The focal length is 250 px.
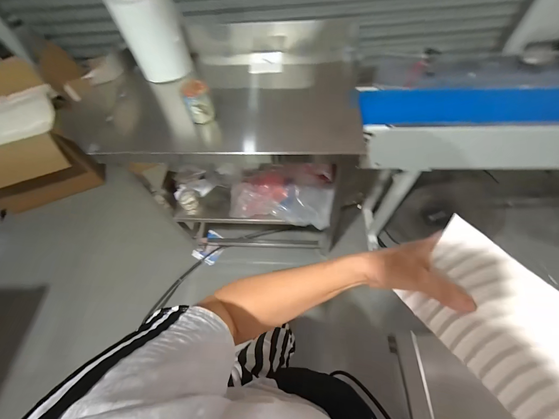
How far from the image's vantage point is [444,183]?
3.784ft

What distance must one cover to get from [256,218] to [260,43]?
2.125 ft

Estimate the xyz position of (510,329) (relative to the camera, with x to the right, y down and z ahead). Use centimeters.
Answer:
(22.3, 11.6, 24.1)

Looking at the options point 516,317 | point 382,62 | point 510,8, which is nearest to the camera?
point 516,317

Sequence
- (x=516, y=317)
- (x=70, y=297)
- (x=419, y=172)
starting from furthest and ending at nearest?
1. (x=70, y=297)
2. (x=419, y=172)
3. (x=516, y=317)

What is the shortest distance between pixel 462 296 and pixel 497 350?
55 millimetres

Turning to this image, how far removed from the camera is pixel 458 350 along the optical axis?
0.265m

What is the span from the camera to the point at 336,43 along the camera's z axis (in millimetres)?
901

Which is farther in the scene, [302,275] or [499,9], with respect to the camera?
[499,9]

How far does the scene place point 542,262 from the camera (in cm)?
142.8

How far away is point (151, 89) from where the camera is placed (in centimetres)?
95.7

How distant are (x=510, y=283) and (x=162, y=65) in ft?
3.628

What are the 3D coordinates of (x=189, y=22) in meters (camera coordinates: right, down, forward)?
(-0.316, -0.660, 0.880)

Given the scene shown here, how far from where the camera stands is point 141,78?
36.17 inches

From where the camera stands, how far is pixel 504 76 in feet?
6.027

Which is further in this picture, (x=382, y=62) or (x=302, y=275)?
(x=382, y=62)

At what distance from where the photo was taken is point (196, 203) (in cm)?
115.4

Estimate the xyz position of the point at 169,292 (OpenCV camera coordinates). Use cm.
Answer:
(-61.8, 46.8, 140.4)

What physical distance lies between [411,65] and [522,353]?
2.614ft

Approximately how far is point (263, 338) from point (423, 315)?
0.483 meters

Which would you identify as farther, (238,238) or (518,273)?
(238,238)

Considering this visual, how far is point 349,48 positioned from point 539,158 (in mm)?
714

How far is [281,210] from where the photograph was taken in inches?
42.76
